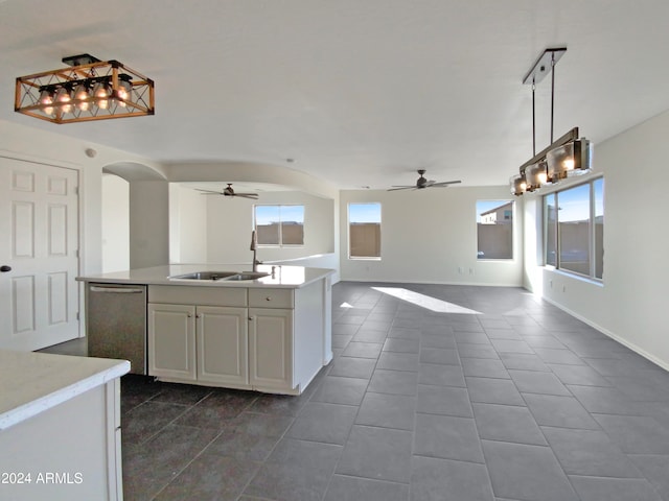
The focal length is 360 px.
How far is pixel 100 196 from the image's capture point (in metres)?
4.47

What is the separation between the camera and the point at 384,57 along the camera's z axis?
2.26 meters

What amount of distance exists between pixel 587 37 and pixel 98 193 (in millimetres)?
4951

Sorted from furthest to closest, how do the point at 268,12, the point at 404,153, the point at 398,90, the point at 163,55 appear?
the point at 404,153 > the point at 398,90 > the point at 163,55 > the point at 268,12

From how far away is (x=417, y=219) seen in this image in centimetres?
866

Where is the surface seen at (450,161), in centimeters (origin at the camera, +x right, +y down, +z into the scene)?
(175, -136, 545)

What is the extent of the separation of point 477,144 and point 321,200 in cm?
505

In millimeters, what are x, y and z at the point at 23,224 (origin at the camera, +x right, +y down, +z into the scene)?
(-3153, -260, 3641)

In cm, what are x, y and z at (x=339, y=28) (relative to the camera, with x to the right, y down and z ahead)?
(3, -120, 194)

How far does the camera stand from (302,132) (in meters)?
3.90

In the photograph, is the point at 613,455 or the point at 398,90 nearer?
the point at 613,455

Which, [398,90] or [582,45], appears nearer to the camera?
[582,45]

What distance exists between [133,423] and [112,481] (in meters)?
1.50

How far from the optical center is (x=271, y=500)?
1629 mm

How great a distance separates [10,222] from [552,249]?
7.92 m

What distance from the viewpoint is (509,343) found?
3.96 metres

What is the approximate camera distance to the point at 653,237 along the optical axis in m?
3.40

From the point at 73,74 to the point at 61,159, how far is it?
223cm

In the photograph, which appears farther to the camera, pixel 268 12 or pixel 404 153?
pixel 404 153

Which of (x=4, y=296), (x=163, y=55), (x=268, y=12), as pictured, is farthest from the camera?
(x=4, y=296)

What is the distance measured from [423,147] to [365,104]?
1.75 metres

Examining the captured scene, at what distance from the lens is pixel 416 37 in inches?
79.4

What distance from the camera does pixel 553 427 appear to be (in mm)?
2248
